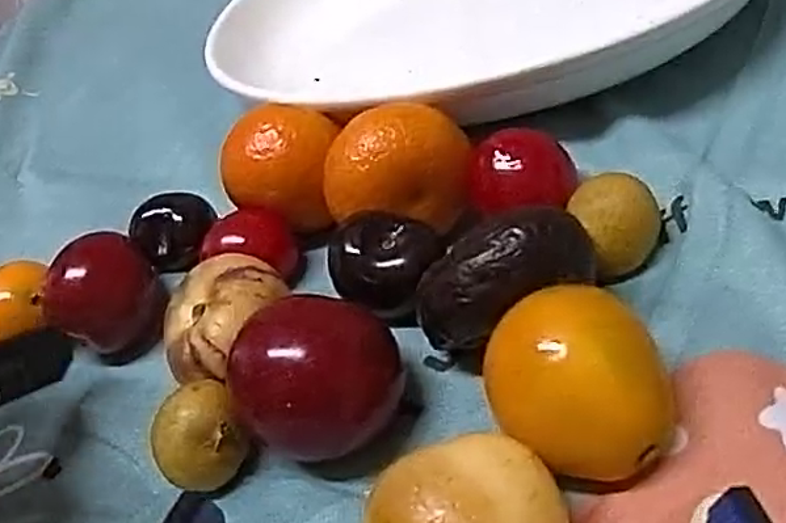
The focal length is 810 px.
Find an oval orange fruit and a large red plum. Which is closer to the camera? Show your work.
Oval orange fruit: pixel (579, 383), depth ≈ 15.3 cm
Large red plum: pixel (316, 376), depth ≈ 17.5 cm
Compare the depths: 15.3 < 17.5
Closer to the camera: oval orange fruit
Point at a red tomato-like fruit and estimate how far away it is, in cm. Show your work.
Pixel: (520, 173)
Opposite edges: (468, 174), (573, 164)
Span in the image = √((573 - 468)² + (174 - 164)²) = 105 px
Physical span ≈ 3.0 cm
Distance = focal length × physical span / span in the image = 810 × 3.0 / 105 = 23.1 cm
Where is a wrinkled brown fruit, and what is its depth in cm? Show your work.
Pixel: (507, 265)
Opposite edges: (420, 324), (580, 224)
Span in the image = √((580 - 420)² + (324 - 224)²) = 189 px
Physical span ≈ 4.3 cm
Distance = focal length × physical span / span in the image = 810 × 4.3 / 189 = 18.4 cm
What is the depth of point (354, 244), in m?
0.21
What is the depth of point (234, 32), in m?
0.35
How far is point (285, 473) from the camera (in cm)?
19.5
